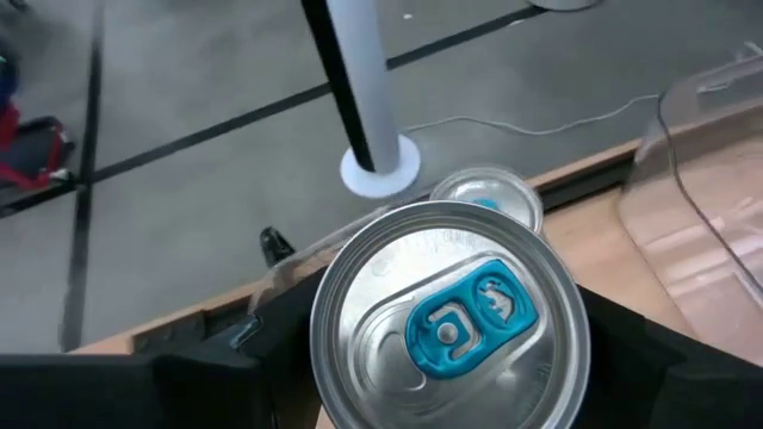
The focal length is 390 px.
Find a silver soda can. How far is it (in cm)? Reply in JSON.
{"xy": [451, 341], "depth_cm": 7.2}
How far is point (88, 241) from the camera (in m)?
1.466
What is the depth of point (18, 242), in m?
1.525
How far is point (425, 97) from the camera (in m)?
1.516
